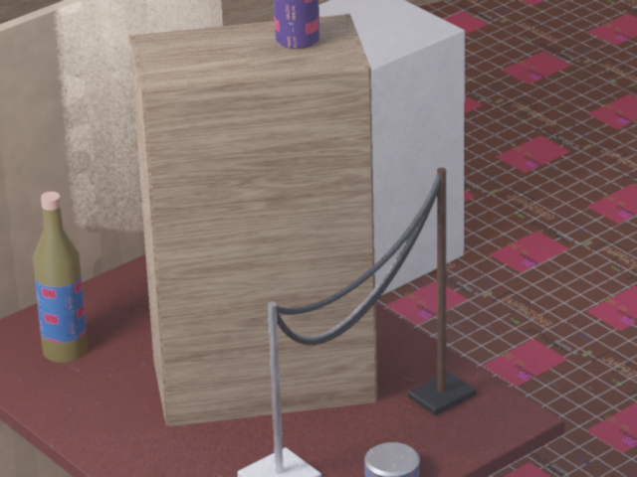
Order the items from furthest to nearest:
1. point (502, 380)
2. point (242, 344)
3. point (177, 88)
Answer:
point (502, 380), point (242, 344), point (177, 88)

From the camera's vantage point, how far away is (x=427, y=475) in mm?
3970

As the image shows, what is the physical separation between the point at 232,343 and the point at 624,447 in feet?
4.319

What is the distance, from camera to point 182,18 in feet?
14.424

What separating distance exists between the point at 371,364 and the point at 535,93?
234.3cm

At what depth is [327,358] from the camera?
13.378 ft

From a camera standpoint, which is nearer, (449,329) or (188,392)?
(188,392)

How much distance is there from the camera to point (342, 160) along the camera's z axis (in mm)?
3889

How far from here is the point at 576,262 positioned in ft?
18.595

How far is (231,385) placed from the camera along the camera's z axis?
4075 mm

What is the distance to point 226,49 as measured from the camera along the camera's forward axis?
3.881 m

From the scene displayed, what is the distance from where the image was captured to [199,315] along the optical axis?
157.28 inches

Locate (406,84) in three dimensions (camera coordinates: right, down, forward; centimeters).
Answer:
(18.5, -32.2, 535.0)

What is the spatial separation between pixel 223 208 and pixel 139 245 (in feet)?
2.217

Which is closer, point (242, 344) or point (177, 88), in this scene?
point (177, 88)

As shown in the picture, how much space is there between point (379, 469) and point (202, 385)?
0.334 m

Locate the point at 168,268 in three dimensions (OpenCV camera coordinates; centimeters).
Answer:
(-23.1, 4.7, 394.0)

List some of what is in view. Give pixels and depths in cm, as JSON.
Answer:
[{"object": "can", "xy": [392, 461], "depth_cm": 394.5}]
